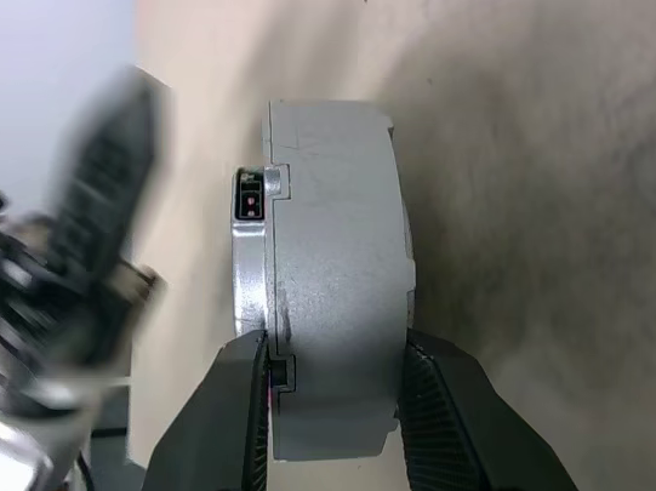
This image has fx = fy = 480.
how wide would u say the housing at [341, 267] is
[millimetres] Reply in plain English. From the image, the width of the housing at [341, 267] is estimated at 36mm.
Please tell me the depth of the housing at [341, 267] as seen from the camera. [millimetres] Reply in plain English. The range from the camera to the housing at [341, 267] is 88mm.
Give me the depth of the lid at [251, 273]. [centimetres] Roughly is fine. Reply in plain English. The z-distance from the camera to the lid at [251, 273] is 10cm.
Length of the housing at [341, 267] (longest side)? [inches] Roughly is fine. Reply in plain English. Judging from the image, the housing at [341, 267] is about 3in long.
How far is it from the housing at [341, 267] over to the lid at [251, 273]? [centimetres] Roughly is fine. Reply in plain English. From the housing at [341, 267] to the lid at [251, 273] it is 2cm.
